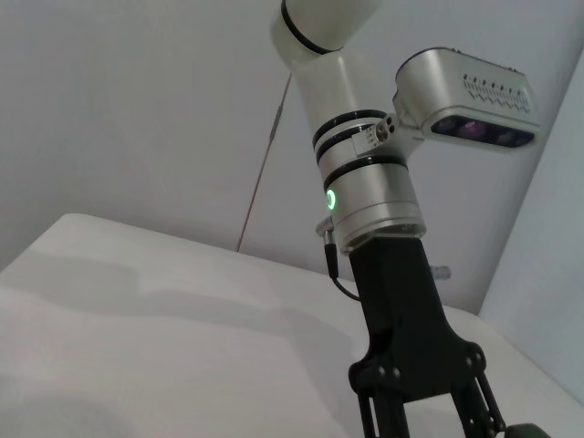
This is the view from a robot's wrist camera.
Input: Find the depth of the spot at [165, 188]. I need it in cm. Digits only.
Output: 70.8
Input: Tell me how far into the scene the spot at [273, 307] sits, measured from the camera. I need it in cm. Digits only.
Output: 59.1
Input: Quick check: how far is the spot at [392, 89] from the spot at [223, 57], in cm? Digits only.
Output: 21.8
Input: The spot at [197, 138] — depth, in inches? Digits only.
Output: 27.3
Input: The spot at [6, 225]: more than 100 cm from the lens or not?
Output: No.
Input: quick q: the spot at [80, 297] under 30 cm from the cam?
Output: No.
